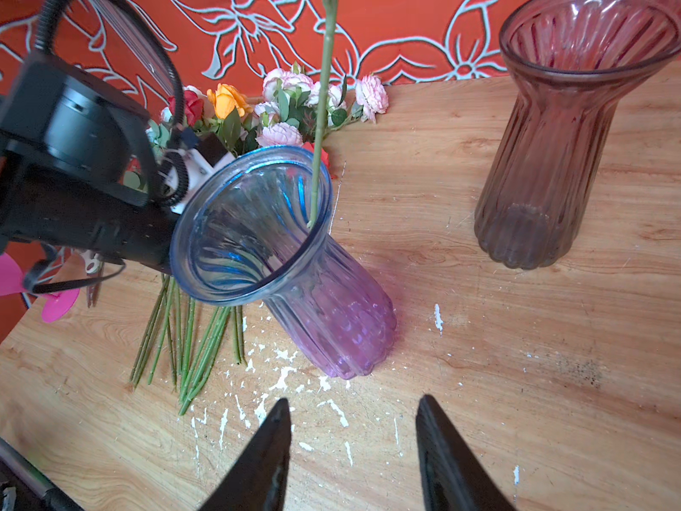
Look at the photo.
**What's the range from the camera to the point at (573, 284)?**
~29 cm

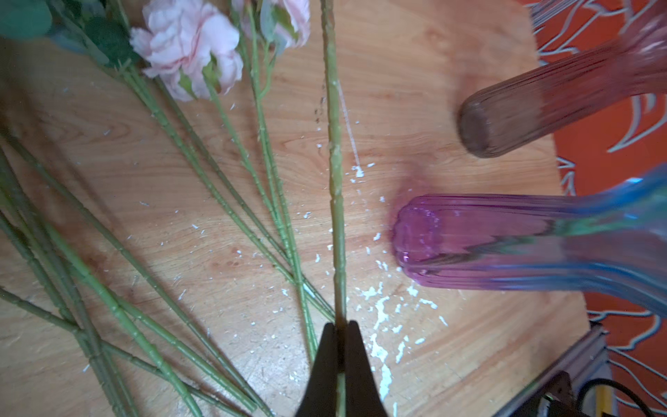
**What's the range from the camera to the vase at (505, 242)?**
~19 cm

